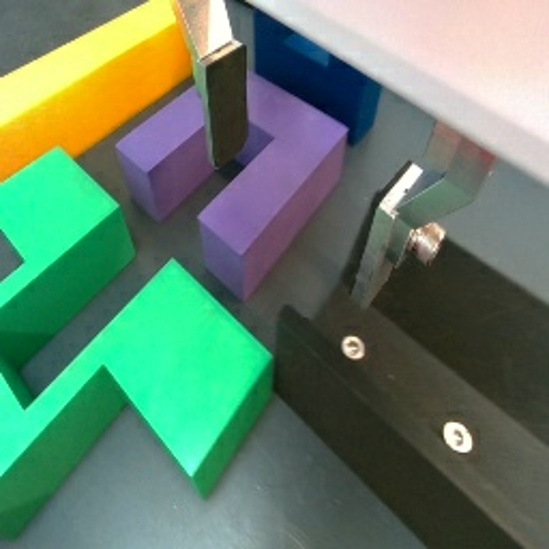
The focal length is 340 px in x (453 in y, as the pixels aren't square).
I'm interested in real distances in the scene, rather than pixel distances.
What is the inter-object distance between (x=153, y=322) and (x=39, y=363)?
0.231 ft

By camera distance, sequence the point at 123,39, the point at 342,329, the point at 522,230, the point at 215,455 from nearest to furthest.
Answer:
the point at 215,455
the point at 342,329
the point at 522,230
the point at 123,39

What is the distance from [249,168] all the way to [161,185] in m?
0.053

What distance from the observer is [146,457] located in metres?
0.145

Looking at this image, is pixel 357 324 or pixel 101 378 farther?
pixel 357 324

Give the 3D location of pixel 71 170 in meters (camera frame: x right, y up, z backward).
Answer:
(-0.108, 0.044, -0.183)

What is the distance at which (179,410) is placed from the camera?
12.4 centimetres

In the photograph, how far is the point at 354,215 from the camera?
0.214 m

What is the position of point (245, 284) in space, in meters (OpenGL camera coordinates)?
(-0.012, -0.003, -0.174)

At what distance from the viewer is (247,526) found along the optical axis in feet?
0.438

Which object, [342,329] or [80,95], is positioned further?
[80,95]

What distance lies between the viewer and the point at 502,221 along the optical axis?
0.215 meters

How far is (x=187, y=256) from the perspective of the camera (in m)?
0.197

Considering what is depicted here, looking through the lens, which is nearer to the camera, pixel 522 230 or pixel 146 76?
pixel 522 230

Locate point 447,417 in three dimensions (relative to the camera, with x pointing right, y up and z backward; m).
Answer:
(0.080, -0.047, -0.148)

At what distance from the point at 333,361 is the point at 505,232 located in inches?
6.54

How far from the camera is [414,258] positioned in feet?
0.534

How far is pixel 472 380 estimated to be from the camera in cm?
15.4

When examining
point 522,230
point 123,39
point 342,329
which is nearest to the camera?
point 342,329

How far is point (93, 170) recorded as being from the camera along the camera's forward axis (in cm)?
23.0

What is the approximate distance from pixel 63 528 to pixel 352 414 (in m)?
0.118

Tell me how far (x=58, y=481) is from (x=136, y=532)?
3.7 centimetres

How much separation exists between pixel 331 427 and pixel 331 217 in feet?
0.353
